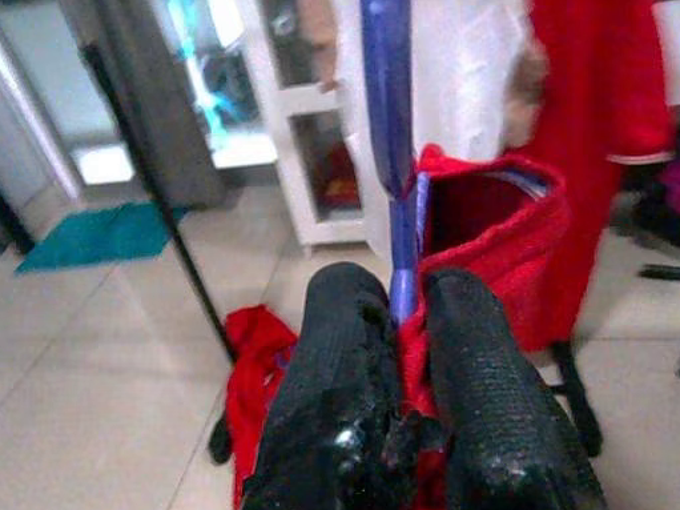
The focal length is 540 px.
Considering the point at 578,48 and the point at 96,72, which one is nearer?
the point at 578,48

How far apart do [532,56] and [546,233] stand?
0.503 meters

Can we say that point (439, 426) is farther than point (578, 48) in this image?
No

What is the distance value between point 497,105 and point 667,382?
611 mm

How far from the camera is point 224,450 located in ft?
3.156

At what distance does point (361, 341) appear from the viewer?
0.070 metres

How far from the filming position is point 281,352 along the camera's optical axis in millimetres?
1078

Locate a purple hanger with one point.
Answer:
[387, 79]

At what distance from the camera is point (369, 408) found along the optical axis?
0.061 m

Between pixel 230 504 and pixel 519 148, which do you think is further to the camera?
pixel 230 504

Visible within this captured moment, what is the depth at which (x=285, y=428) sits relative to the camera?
62 millimetres

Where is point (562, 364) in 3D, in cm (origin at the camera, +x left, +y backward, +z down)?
(-38.4, -91.8, 18.8)

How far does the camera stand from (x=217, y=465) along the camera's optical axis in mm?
959

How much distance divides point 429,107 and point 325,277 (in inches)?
24.97

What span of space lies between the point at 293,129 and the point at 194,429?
651mm

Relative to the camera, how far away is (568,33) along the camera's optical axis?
1.815 ft

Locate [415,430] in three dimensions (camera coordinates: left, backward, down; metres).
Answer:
(-0.009, -0.064, 0.021)

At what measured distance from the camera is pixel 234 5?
1.034 metres
